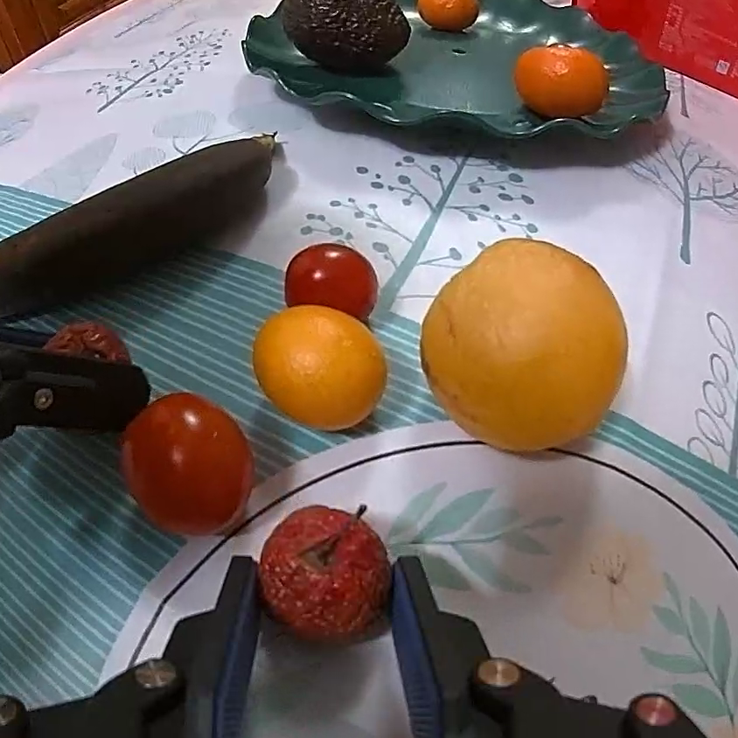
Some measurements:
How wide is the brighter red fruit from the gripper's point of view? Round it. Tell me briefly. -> Looks like 1 inch.
